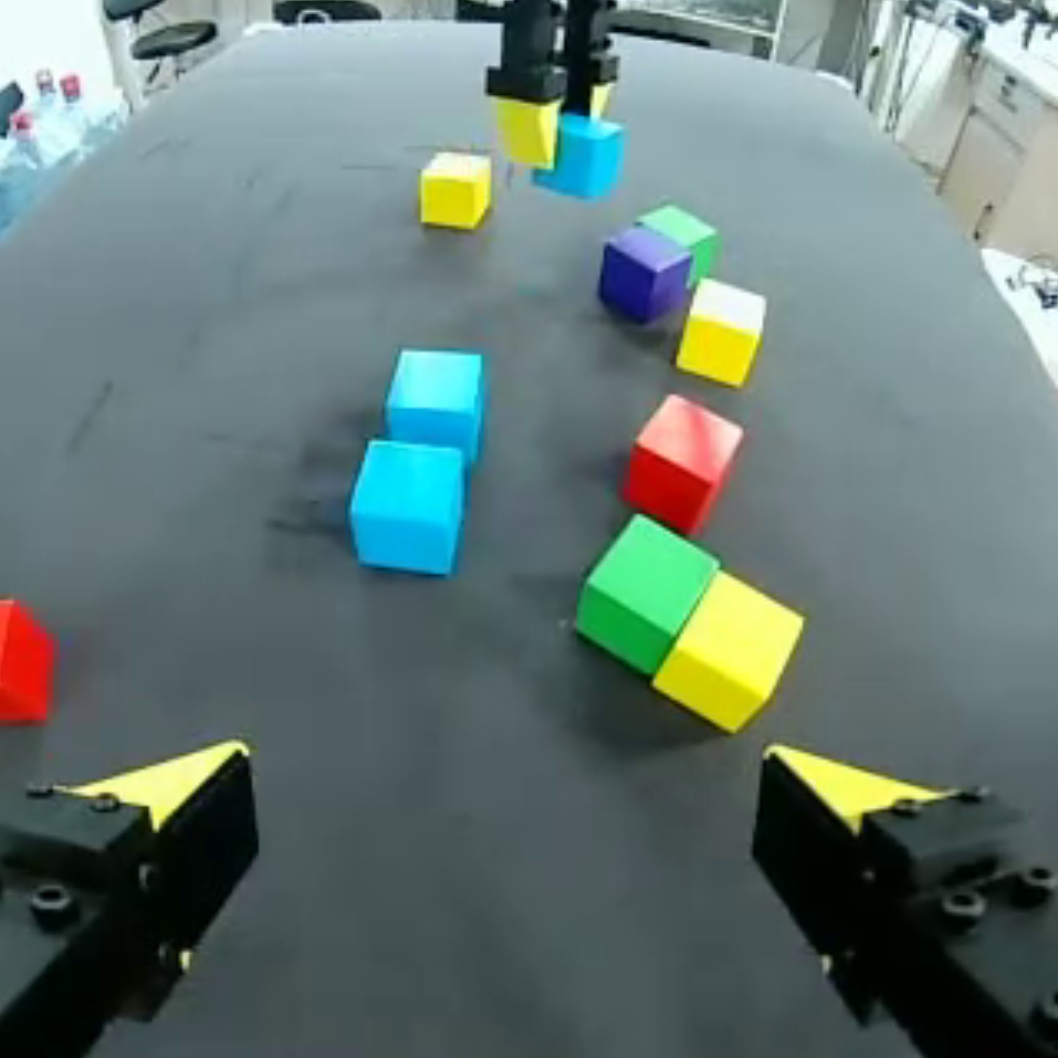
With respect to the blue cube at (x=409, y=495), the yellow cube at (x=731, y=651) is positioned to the right in the frame.
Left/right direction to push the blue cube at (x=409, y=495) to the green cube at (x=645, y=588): right.
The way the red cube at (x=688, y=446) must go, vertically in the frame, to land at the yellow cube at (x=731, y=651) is down.
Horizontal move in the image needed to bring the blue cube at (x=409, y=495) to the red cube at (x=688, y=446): right.
